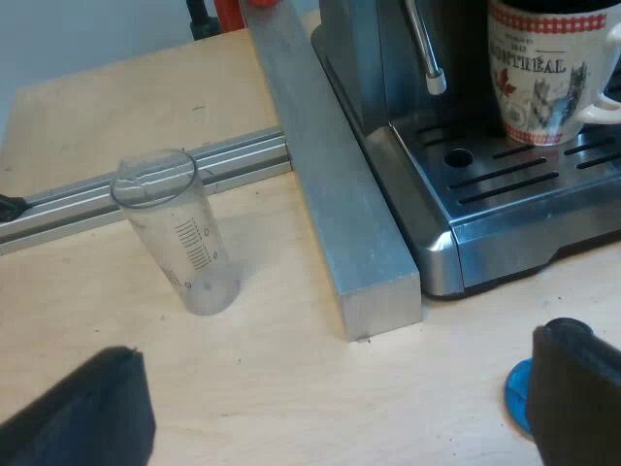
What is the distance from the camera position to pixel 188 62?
656 mm

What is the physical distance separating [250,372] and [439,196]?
0.542 ft

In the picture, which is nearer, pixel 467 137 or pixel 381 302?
pixel 381 302

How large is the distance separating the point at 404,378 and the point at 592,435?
27.4cm

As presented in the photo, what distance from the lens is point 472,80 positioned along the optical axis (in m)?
0.426

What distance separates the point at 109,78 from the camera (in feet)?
2.165

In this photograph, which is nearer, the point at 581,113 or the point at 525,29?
the point at 525,29

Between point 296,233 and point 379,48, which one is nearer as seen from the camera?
point 379,48

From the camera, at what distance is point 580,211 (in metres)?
0.361

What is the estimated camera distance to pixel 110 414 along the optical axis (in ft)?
0.346

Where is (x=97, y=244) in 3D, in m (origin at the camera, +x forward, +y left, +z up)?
(0.482, 0.180, 0.003)

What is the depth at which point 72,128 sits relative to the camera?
0.603m

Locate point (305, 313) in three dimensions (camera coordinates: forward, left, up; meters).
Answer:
(0.402, 0.009, -0.045)

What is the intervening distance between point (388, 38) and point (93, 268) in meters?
0.280

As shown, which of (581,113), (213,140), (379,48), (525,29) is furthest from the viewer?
(213,140)

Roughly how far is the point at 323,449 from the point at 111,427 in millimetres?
248

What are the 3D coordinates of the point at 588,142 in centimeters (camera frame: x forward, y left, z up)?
(38.8, -17.6, 6.9)

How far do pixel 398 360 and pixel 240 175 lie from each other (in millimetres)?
219

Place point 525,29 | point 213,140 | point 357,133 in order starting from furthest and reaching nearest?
point 213,140
point 357,133
point 525,29

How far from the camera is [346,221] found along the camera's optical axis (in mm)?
385

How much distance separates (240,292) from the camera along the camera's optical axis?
42.3 centimetres

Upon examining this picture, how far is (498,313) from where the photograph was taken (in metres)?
0.379

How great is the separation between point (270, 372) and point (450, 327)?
119 millimetres
